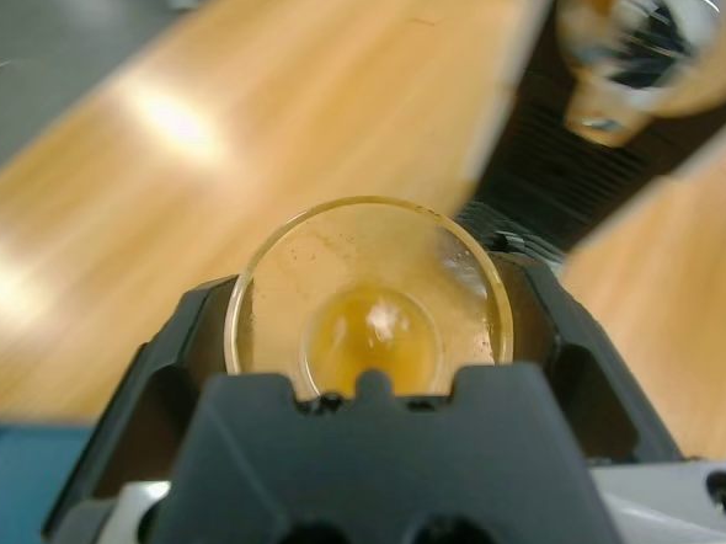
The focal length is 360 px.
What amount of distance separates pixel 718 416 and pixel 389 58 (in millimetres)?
390

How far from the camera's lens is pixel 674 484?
0.045 m

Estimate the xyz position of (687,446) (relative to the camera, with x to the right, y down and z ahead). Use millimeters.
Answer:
(218, 117, 233)

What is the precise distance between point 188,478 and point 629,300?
0.318 meters

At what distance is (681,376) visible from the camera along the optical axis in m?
0.252

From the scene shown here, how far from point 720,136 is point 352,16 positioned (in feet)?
1.103

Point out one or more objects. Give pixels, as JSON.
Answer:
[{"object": "glass", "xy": [369, 303]}, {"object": "shallow amber-brown coffee", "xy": [372, 339]}]

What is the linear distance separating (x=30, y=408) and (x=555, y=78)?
1.174 feet

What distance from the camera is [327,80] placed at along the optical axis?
0.343 meters

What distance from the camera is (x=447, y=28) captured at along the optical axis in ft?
1.223

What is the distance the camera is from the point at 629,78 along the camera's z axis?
139mm

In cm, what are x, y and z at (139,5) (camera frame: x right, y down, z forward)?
(-89.6, -106.7, 151.2)

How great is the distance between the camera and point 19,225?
0.916ft

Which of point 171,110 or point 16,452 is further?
point 171,110

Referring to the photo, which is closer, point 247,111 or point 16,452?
point 16,452

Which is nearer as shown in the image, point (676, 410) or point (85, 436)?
point (85, 436)

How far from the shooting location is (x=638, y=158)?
7.04 inches

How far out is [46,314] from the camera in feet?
0.835
